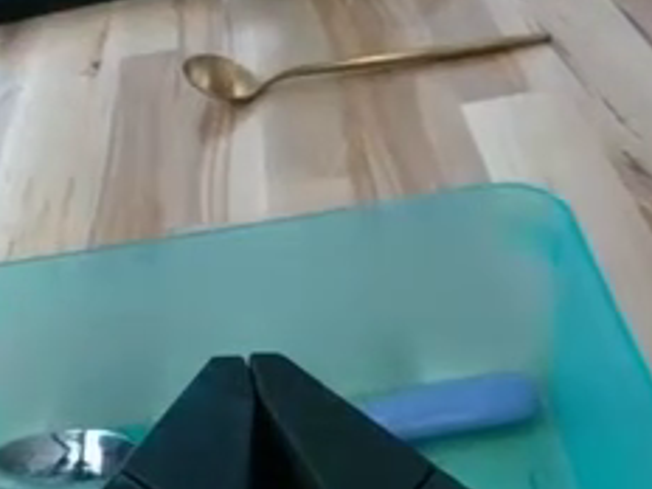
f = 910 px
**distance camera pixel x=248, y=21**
51.4cm.

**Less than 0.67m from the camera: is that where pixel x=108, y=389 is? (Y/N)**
Y.

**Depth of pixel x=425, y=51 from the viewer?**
45.1cm.

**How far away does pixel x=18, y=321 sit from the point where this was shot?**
26.8cm.

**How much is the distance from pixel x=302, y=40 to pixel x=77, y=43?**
14.2cm.

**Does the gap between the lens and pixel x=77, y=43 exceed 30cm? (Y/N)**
Y.

